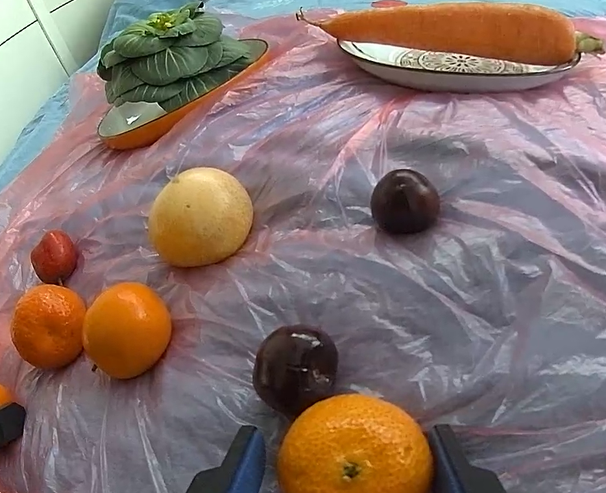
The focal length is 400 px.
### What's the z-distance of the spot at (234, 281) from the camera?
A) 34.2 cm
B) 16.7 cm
B

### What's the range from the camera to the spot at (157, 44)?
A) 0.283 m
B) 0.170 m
A

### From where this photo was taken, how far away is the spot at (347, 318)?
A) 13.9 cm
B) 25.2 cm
A

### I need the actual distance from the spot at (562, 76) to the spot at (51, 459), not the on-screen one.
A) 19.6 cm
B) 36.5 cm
B

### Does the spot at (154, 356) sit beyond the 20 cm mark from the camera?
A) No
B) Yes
A

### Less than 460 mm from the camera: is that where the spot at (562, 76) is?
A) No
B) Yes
B

